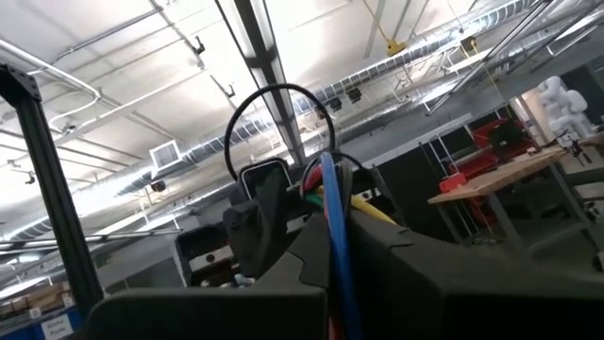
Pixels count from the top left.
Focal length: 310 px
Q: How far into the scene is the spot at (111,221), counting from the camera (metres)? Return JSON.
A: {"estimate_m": 4.683}
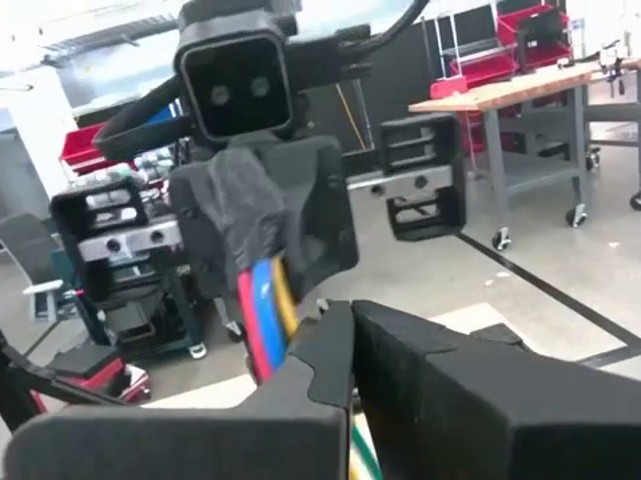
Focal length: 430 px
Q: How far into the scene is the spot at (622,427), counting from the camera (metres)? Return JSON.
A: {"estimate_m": 0.035}
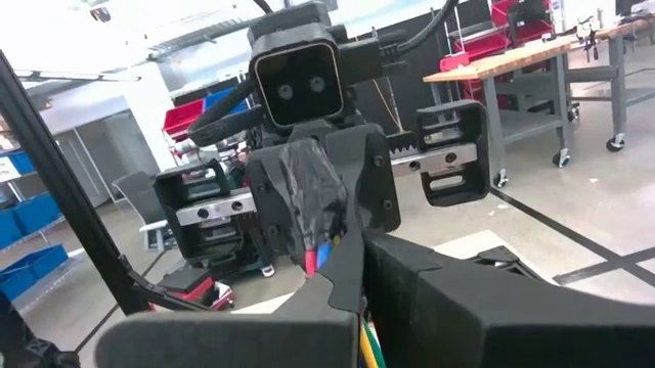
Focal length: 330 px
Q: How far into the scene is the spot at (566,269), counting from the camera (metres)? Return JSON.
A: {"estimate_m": 1.761}
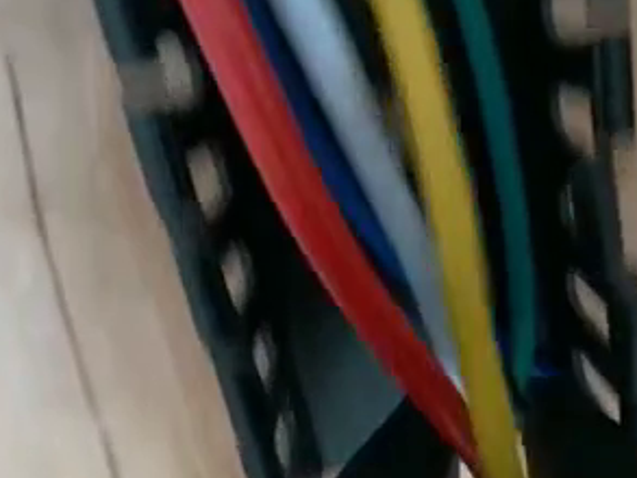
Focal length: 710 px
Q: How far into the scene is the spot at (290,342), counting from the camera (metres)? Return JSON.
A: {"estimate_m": 0.119}
